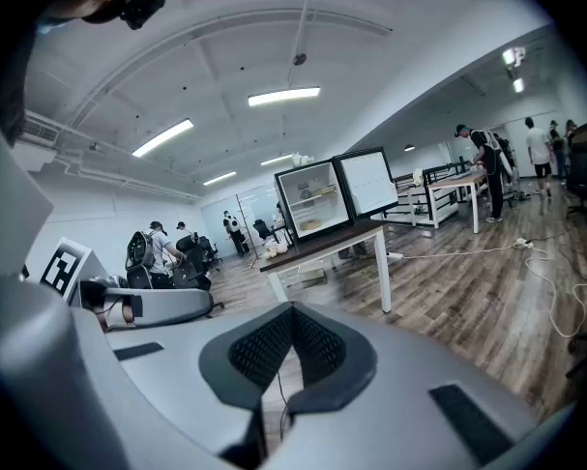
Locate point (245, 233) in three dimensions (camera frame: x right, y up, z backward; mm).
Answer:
(-1657, 48, -4863)

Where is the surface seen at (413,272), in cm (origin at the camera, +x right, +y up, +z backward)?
(131.0, -41.3, -130.5)

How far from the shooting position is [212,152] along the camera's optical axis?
3.81 m

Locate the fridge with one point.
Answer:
(311, 195)

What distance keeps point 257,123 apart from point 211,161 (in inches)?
81.23

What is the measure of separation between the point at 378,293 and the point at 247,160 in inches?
211.02

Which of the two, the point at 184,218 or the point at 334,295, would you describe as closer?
the point at 334,295

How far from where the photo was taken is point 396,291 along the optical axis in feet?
3.89

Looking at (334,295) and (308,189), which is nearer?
(308,189)

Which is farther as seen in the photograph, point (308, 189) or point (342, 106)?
point (342, 106)

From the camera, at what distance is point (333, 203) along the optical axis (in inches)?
44.67

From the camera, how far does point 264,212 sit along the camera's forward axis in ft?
16.64

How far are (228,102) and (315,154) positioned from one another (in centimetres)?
324.1

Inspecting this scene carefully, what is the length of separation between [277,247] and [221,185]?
5.07 meters

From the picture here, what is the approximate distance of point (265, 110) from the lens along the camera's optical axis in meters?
2.91

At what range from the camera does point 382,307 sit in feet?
3.41

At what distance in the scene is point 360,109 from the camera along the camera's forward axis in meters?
2.46

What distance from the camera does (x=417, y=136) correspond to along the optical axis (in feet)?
9.46
